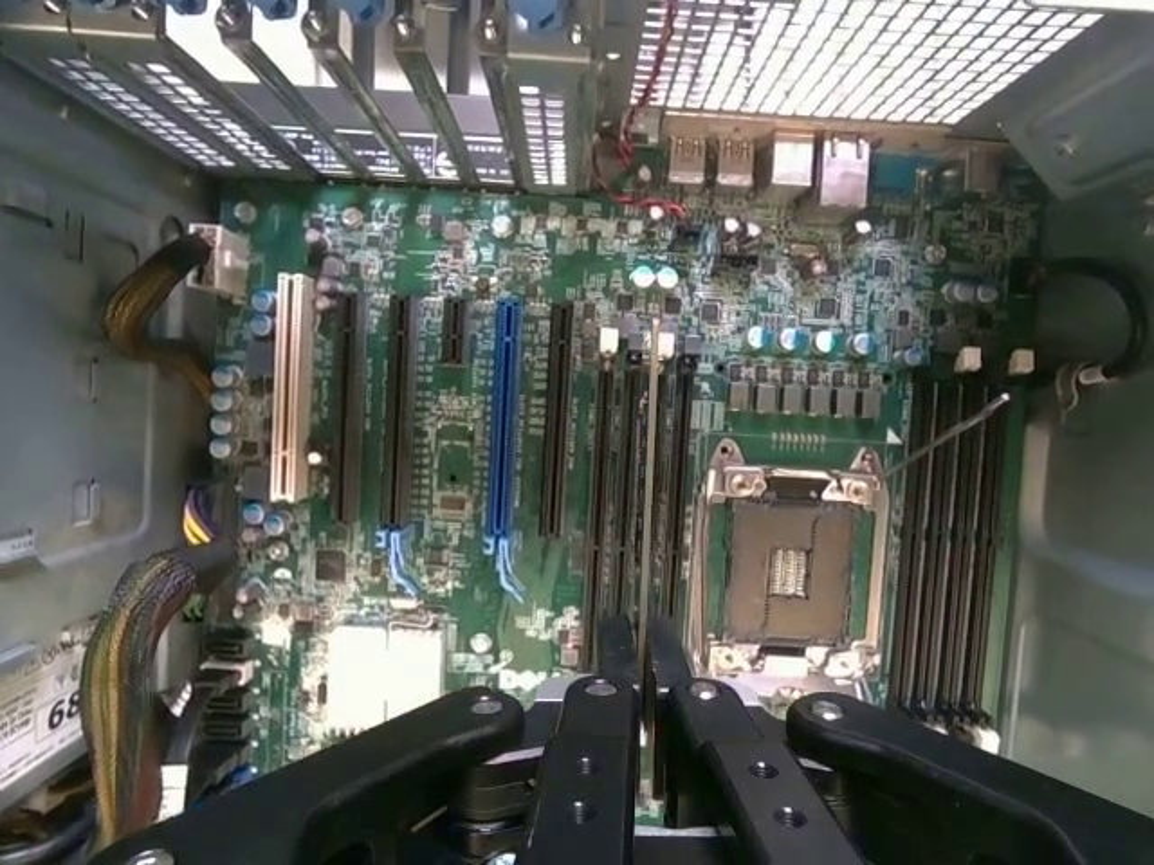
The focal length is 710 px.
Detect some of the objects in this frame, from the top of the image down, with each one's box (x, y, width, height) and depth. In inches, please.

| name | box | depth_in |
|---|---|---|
| red wire | [593, 0, 94, 220] | 10.0 |
| green motherboard | [213, 155, 826, 614] | 10.9 |
| black cable | [1042, 258, 108, 120] | 9.1 |
| white expansion slot | [270, 274, 46, 229] | 10.3 |
| black memory slot | [330, 292, 38, 232] | 10.4 |
| black memory slot | [380, 297, 38, 231] | 10.5 |
| blue expansion slot | [485, 297, 40, 305] | 10.5 |
| black expansion slot | [440, 297, 29, 69] | 10.5 |
| black memory slot | [539, 301, 34, 236] | 10.6 |
| black memory slot | [611, 351, 35, 264] | 10.8 |
| black memory slot | [660, 355, 38, 261] | 10.9 |
| black memory slot | [581, 359, 34, 310] | 10.7 |
| black memory slot | [889, 377, 45, 329] | 11.0 |
| black memory slot | [921, 380, 44, 330] | 11.0 |
| black memory slot | [939, 382, 46, 326] | 10.9 |
| black memory slot | [963, 409, 45, 301] | 10.9 |
| black cable | [162, 669, 78, 138] | 10.2 |

